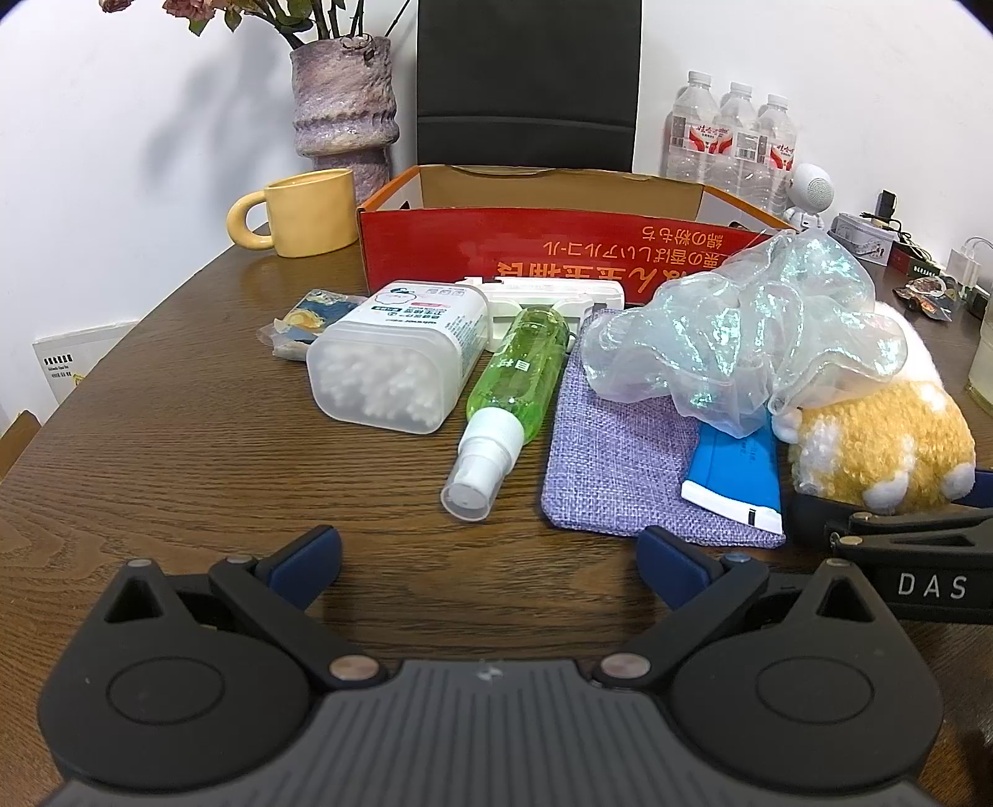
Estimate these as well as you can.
The yellow mug at 311,208 has a depth from the camera of 387 millimeters.
Width-wise, the green spray bottle at 512,393 comes in at 30 millimeters.
Going straight from the red cardboard box at 439,222 to the yellow mug at 311,208 covers 210 millimeters.
The red cardboard box at 439,222 is at a depth of 256 millimeters.
